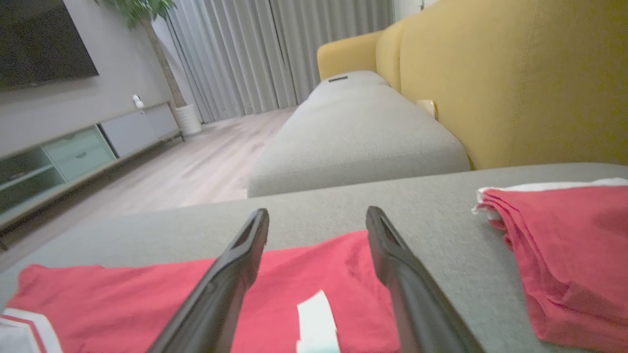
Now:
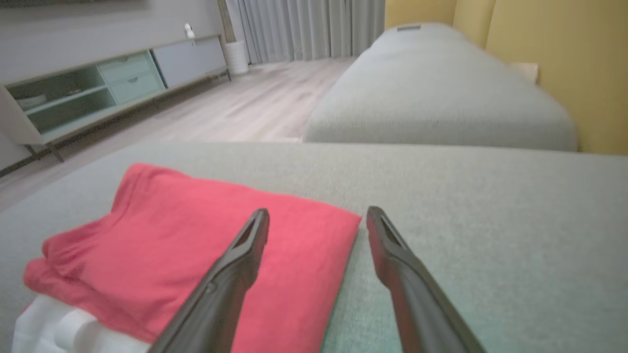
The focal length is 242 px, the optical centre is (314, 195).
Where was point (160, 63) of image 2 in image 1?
[109, 135]
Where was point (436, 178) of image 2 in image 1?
[331, 216]
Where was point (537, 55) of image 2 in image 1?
[432, 92]
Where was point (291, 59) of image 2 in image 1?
[242, 114]
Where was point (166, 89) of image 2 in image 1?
[117, 159]
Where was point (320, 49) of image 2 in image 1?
[268, 102]
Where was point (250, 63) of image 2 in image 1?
[203, 123]
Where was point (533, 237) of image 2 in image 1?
hidden
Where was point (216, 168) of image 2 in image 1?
[154, 238]
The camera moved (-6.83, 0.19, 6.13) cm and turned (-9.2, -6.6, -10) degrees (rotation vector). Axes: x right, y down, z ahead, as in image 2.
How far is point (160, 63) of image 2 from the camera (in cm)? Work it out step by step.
Same point in image 1: (109, 135)
Lens distortion: small
Without the rotation = (109, 135) rotated by (9.2, 6.6, 10) degrees = (158, 66)
Shift in y = 66 - 63 = 3 px, too small to triangulate
Depth by eye ≈ 199.5 cm
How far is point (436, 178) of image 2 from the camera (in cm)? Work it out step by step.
Same point in image 1: (331, 216)
Lens distortion: small
Without the rotation = (331, 216) rotated by (9.2, 6.6, 10) degrees = (359, 182)
Shift in x = 359 - 436 = -77 px
Pixels from centre = 359 - 314 = 45 px
Depth = (focal length × move right - pixels from centre × move ahead) / shift = (242 × (-6.83) - 45 × 6.13) / (-77) = (-1652.86 - 275.85) / (-77) = -1928.71 / (-77) = 25.0 cm
